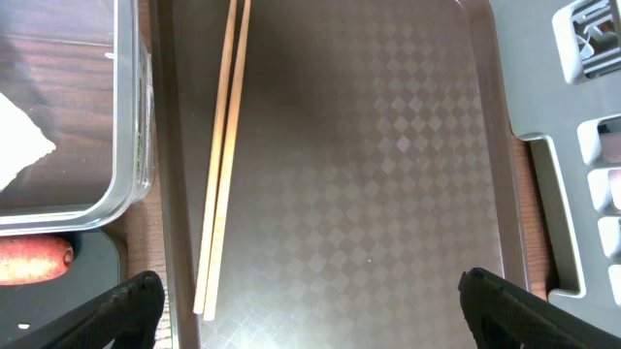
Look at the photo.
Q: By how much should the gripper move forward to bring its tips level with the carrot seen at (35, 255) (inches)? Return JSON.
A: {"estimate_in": 3}
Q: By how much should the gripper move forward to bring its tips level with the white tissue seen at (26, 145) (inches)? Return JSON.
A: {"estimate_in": 4}
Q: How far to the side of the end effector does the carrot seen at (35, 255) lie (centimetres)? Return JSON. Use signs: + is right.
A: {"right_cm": -16}
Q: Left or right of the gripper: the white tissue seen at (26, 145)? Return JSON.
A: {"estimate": "left"}
